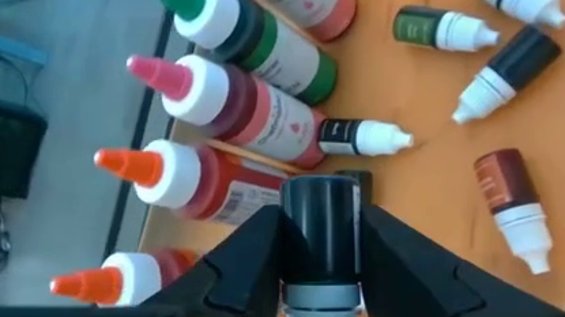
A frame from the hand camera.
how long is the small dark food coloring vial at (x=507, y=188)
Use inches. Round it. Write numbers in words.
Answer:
two inches
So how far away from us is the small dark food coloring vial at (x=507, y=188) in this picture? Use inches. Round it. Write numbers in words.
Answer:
seven inches
